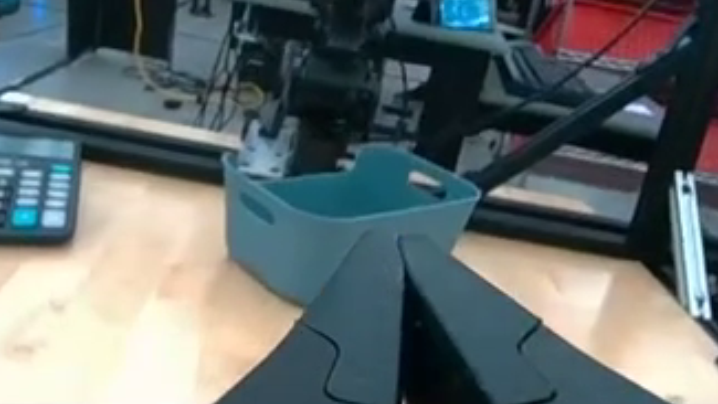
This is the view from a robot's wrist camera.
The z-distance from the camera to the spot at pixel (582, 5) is 231.4 cm.
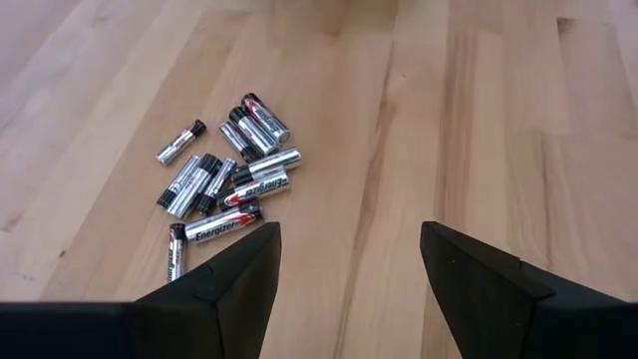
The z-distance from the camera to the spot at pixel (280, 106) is 26.3 cm.
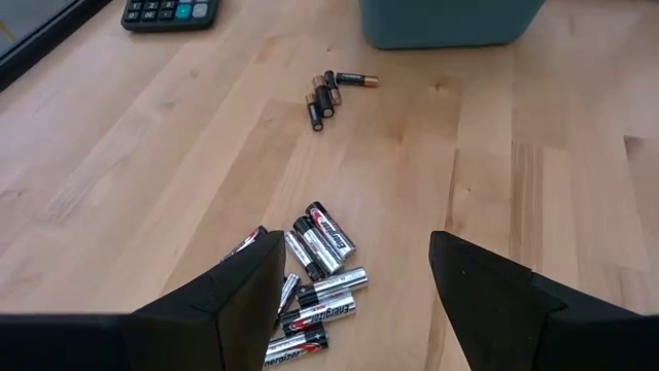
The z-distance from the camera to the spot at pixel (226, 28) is 42.3 cm.
